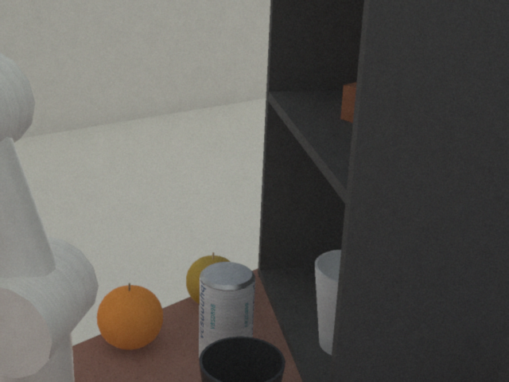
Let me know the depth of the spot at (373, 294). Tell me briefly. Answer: It's roughly 76.9 cm from the lens.
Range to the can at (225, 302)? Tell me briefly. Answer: Around 89.8 cm.
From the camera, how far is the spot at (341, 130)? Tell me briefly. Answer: Depth: 90.8 cm.
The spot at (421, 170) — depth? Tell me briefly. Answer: Roughly 72.5 cm from the viewpoint.
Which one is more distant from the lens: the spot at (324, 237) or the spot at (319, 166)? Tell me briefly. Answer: The spot at (324, 237), by depth.
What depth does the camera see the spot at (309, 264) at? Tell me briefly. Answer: I'd estimate 117.1 cm.
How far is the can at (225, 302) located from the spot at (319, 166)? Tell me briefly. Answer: approx 20.0 cm
